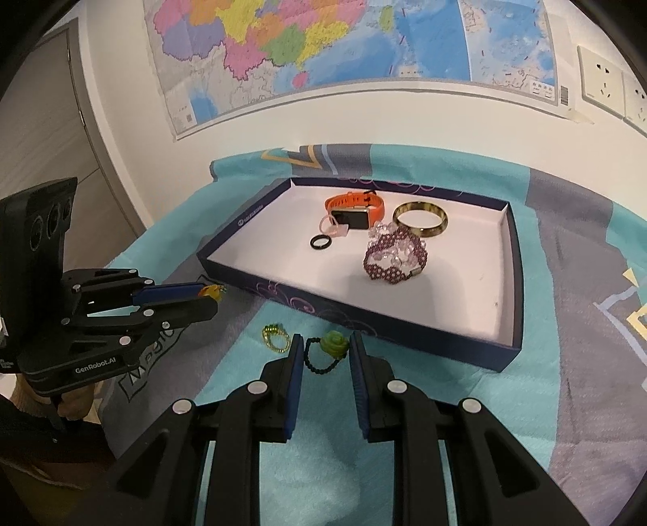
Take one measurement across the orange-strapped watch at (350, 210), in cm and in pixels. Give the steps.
Real size ≈ 6.0 cm
Endpoints: (328, 212), (384, 208)
Apparent size = √((384 − 328)² + (212 − 208)²) = 56 px
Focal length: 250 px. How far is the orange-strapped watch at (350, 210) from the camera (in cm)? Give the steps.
Depth = focal length × real size / apparent size = 250 × 6.0 / 56 = 26.8 cm
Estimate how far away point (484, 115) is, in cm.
23.3
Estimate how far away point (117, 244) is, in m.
1.015
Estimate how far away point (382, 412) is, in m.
0.070
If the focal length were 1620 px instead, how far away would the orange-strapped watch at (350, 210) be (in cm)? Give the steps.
Depth = focal length × real size / apparent size = 1620 × 6.0 / 56 = 173.6 cm
